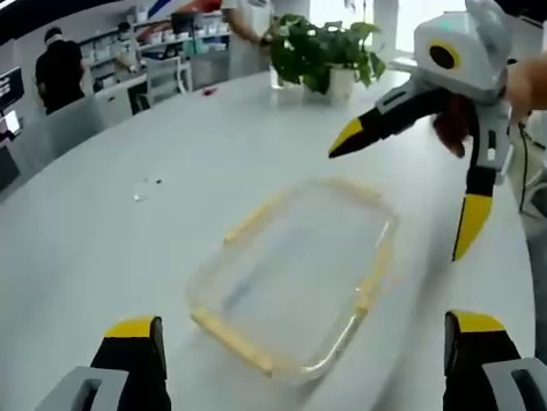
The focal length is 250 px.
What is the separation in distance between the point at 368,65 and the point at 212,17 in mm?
5185

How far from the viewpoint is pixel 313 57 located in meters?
0.595

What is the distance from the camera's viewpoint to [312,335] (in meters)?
0.189

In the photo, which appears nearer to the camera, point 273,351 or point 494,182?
point 494,182

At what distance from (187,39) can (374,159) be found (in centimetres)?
451.2

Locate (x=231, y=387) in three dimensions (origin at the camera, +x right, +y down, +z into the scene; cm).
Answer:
(-3.8, 14.4, 15.6)

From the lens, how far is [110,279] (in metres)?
0.241

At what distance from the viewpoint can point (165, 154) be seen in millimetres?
486

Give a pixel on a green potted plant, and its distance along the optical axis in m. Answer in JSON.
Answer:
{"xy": [325, 53], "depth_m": 0.572}

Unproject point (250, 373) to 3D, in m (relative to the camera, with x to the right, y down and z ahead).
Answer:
(-0.023, 0.135, 0.166)

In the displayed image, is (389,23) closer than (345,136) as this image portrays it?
No

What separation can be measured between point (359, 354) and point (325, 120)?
0.532 m

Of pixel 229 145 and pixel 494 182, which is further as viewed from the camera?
pixel 229 145

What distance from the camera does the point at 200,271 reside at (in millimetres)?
250

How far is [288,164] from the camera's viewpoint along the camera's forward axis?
0.412m

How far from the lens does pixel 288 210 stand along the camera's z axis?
0.319 m

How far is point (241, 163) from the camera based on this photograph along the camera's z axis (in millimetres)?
425

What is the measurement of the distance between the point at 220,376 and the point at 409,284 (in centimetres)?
20.1

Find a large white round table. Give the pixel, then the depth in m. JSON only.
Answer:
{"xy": [103, 239], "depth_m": 0.296}
